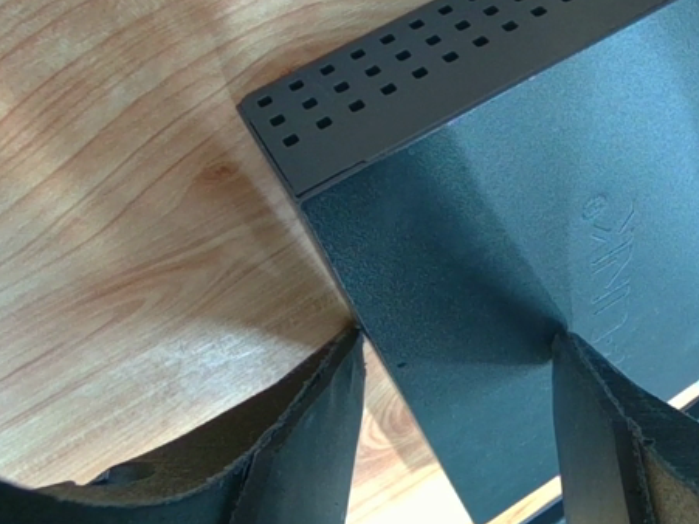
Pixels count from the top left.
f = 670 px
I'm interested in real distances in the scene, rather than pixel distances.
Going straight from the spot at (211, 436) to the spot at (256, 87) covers 0.05 meters.
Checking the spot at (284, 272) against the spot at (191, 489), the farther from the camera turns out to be the spot at (284, 272).
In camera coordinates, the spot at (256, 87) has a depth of 0.10 meters.
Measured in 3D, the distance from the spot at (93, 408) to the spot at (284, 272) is 0.04 meters.
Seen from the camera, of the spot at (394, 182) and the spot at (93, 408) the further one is the spot at (93, 408).
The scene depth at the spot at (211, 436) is 0.09 meters.
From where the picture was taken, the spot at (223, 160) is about 0.11 meters away.
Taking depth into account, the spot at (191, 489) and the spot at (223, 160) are 0.05 meters apart.
